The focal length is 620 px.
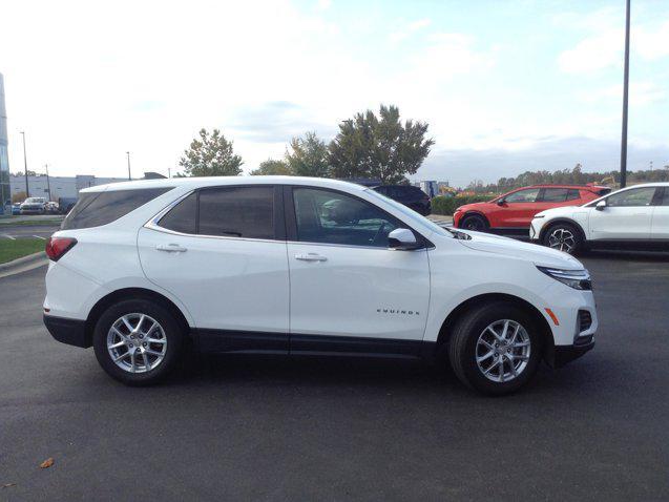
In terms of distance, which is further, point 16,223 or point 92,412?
point 16,223

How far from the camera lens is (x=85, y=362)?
5.87 meters

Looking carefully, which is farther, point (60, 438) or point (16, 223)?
point (16, 223)

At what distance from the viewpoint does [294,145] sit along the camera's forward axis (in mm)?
54878

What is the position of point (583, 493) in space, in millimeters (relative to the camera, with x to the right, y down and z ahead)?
(1343, 1306, 3362)

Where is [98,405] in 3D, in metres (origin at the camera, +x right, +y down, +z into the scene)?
(-1.79, 1.18, 4.73)

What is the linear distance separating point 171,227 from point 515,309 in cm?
285

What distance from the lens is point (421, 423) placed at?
171 inches

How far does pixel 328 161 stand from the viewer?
48594mm

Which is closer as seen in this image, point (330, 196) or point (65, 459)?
point (65, 459)

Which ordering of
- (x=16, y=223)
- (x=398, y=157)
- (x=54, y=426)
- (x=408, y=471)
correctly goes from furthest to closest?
1. (x=398, y=157)
2. (x=16, y=223)
3. (x=54, y=426)
4. (x=408, y=471)

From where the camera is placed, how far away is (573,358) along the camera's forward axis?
194 inches

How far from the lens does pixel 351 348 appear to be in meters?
4.89

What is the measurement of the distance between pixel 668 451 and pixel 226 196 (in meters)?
3.70

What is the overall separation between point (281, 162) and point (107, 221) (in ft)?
173

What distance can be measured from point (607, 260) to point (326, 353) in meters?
10.1

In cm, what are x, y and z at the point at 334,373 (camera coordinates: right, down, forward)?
(0, 108, 552)

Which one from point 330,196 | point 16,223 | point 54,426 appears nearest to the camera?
point 54,426

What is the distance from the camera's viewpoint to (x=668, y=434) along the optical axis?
162 inches

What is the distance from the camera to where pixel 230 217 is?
518cm

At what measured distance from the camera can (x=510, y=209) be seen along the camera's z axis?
17.0 m

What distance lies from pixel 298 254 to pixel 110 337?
5.57 ft

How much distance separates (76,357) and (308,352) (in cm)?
253
